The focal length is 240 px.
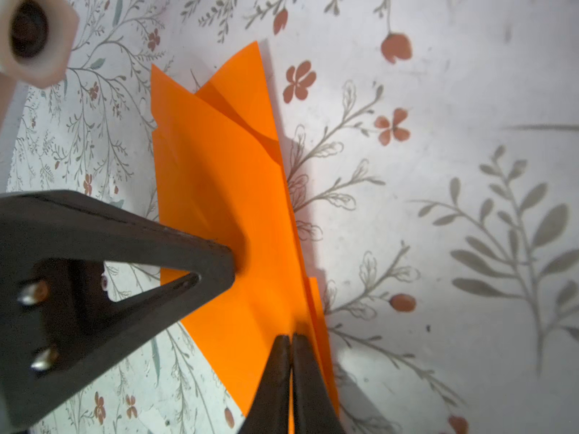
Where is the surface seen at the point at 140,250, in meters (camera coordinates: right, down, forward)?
(-0.054, 0.011, 0.089)

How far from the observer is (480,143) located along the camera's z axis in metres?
0.071

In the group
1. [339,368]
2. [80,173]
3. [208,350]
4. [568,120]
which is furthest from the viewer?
[80,173]

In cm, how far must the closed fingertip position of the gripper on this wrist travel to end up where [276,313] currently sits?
1.4

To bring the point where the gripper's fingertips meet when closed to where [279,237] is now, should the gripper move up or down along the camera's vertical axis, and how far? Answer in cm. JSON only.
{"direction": "up", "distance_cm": 4.1}

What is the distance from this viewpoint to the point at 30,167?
11.48 inches

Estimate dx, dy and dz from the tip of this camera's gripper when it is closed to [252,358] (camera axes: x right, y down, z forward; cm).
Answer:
(-1.7, 1.1, 1.4)

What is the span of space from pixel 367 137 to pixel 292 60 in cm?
5.0

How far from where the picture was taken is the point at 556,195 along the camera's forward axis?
0.062 meters

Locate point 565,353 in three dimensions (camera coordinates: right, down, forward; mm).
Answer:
(70, 32, 61)

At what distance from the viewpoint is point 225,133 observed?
0.375ft

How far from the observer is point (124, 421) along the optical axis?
0.166 metres

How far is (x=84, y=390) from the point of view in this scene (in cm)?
19.7

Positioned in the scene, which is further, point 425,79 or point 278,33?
point 278,33

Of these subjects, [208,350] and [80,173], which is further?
[80,173]

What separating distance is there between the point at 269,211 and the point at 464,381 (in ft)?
0.270

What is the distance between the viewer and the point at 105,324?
0.098 meters

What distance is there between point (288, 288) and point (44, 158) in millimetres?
329

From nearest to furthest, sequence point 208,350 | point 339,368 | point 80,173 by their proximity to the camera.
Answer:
point 339,368, point 208,350, point 80,173

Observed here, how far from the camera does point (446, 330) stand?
74 millimetres

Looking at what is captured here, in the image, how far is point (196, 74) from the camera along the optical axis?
0.140m

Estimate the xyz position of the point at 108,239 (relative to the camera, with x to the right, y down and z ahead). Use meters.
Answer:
(-0.061, 0.007, 0.083)

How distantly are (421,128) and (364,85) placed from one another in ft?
0.086

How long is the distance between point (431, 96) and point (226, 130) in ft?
0.275

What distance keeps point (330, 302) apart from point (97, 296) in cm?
9.8

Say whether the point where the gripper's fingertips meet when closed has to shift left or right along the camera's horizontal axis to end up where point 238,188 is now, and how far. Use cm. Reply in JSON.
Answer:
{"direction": "left", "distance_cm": 2.3}

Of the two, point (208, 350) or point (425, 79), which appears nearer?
point (425, 79)
